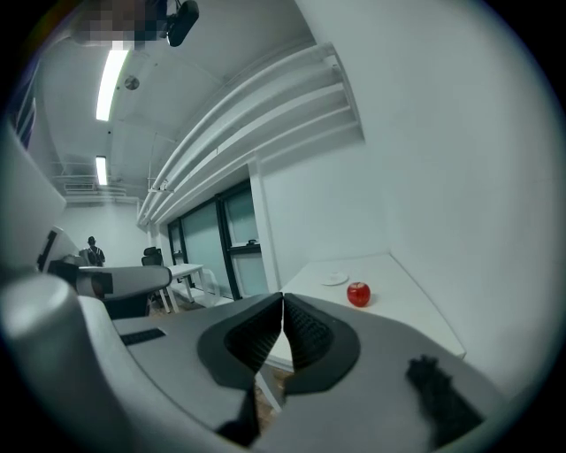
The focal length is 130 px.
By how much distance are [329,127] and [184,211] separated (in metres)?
2.823

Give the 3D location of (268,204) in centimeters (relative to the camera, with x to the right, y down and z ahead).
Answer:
(-14.1, -19.6, 120.0)

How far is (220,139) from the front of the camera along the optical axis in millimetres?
1048

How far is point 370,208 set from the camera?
804 mm

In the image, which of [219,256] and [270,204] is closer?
[270,204]

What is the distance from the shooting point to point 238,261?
185.4 centimetres

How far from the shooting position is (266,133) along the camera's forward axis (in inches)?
44.45

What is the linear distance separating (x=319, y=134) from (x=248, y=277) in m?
1.882

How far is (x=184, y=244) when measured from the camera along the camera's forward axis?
2672mm

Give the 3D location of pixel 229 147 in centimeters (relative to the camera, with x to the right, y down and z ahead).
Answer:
(-57.0, -82.9, 122.3)

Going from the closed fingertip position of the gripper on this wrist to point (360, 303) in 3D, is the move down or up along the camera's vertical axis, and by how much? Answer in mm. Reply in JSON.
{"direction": "down", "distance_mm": 194}

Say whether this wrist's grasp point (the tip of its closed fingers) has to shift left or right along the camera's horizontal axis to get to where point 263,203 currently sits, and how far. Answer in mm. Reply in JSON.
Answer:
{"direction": "left", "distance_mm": 180}

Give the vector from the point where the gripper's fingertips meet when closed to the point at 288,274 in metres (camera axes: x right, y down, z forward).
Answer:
(0.050, 0.376, 1.032)

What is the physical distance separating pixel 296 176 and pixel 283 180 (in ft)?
0.413

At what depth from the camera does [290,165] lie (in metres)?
1.067

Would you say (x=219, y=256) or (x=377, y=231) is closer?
(x=377, y=231)

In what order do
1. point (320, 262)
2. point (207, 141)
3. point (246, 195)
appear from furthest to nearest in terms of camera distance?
point (246, 195), point (207, 141), point (320, 262)

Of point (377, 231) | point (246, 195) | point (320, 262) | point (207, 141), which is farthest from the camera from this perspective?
point (246, 195)

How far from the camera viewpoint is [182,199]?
2008 millimetres

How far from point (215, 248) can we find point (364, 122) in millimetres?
2415

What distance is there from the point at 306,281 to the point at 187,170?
1789mm

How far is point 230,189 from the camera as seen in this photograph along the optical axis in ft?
5.734

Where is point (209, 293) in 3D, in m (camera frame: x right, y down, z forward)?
(-1.434, 1.288, 2.206)

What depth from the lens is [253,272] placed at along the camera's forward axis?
1.740 meters

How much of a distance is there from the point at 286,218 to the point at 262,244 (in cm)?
33.1

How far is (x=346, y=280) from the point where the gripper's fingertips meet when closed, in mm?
588

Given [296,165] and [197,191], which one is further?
[197,191]
